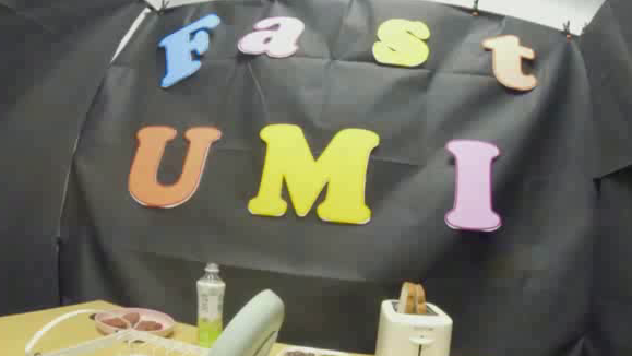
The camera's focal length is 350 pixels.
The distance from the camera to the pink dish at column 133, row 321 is 0.724 m.
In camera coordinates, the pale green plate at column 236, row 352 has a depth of 0.298 m.
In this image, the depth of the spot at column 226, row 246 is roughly 0.992 m.
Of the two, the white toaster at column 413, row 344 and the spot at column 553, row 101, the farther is the spot at column 553, row 101.
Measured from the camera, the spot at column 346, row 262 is 0.942 m away.
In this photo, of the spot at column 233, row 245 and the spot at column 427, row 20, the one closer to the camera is the spot at column 233, row 245.
